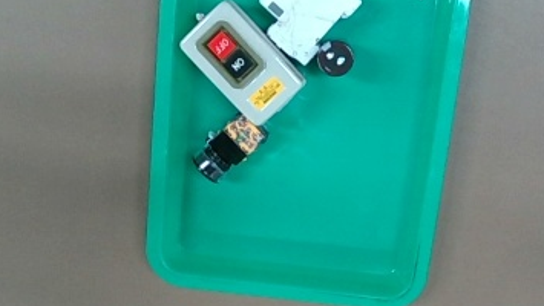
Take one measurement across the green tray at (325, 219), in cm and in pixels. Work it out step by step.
True size ≈ 26.2 cm
Edge pixels: (155, 99), (450, 133)
Apparent size = √((450 − 155)² + (133 − 99)²) = 297 px
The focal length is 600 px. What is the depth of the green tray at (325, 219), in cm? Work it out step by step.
Distance = focal length × true size ÷ apparent size = 600 × 26.2 ÷ 297 = 52.9 cm
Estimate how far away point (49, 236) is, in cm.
58.6
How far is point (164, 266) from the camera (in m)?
0.56
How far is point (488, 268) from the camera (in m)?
0.58
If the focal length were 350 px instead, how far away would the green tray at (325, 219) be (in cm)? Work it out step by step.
Distance = focal length × true size ÷ apparent size = 350 × 26.2 ÷ 297 = 30.9 cm
